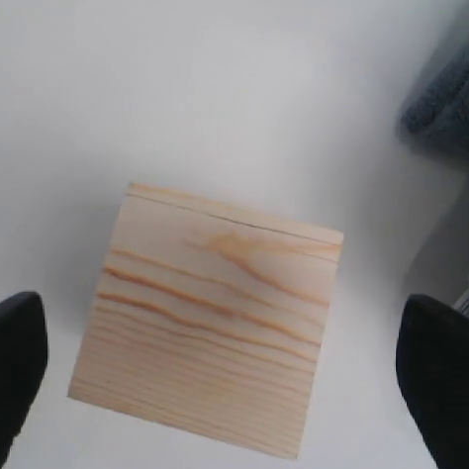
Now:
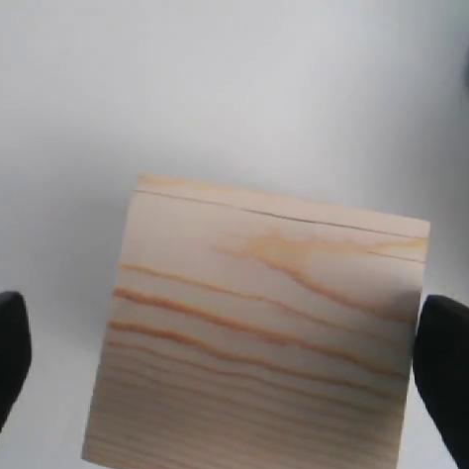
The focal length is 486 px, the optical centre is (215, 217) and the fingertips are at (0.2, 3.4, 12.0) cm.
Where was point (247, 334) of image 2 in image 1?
[203, 307]
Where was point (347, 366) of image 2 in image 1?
[275, 334]
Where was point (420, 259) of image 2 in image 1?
[334, 260]
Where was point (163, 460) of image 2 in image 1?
[131, 399]
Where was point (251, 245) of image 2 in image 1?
[212, 242]
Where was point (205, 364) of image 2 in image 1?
[169, 328]
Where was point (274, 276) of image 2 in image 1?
[227, 266]
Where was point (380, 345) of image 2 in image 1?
[301, 320]
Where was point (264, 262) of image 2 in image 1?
[221, 255]
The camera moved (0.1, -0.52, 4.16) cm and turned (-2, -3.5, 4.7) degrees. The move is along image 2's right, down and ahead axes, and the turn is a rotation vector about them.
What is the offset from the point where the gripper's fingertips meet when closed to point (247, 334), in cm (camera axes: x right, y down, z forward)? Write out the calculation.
Same point in image 1: (203, 307)
Lens distortion: small
Without the rotation = (203, 307) rotated by (2, 3.5, -4.7) degrees = (239, 289)
Shift in y = 289 - 334 = -45 px
Pixels from centre = 289 - 217 = 72 px
Depth = (focal length * move down - pixels from centre * move ahead) / shift = (486 * (-0.52) - 72 * 4.16) / (-45) = (-252.72 - 299.52) / (-45) = -552.24 / (-45) = 12.3 cm
Right of the camera = (x - centre x) * depth / focal length = (247 - 215) * 12.3 / 486 = 0.8 cm
Down from the camera = (y - centre y) * depth / focal length = (334 - 217) * 12.3 / 486 = 3.0 cm
From the fingertips = (right, down, depth) - fingertips = (0.8, 3.0, 12.3) - (0.2, 3.4, 12.0) = (0.6, -0.4, 0.3) cm
Between the fingers? yes
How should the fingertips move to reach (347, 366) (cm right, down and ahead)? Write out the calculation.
Same point in image 1: (275, 334)
Lens distortion: small
Without the rotation = (275, 334) rotated by (2, 3.5, -4.7) degrees = (314, 311)
Shift in y = 311 - 366 = -55 px
Pixels from centre = 311 - 217 = 94 px
Depth = (focal length * move down - pixels from centre * move ahead) / shift = (486 * (-0.52) - 94 * 4.16) / (-55) = (-252.72 - 391.04) / (-55) = -643.76 / (-55) = 11.7 cm
Right of the camera = (x - centre x) * depth / focal length = (347 - 215) * 11.7 / 486 = 3.2 cm
Down from the camera = (y - centre y) * depth / focal length = (366 - 217) * 11.7 / 486 = 3.6 cm
From the fingertips = (right, down, depth) - fingertips = (3.2, 3.6, 11.7) - (0.2, 3.4, 12.0) = (3.0, 0.2, -0.3) cm
Between the fingers? maybe
